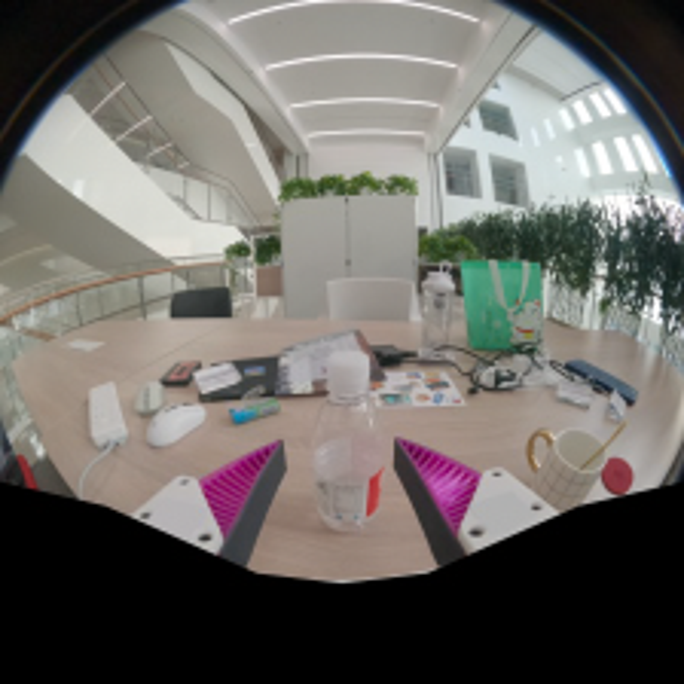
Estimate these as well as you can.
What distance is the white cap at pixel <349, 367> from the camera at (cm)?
17.4
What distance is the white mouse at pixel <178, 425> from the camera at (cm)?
33.2
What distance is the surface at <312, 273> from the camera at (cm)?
296.1
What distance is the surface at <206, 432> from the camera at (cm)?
36.2
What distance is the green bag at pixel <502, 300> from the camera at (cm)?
62.3
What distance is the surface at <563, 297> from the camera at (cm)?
230.0
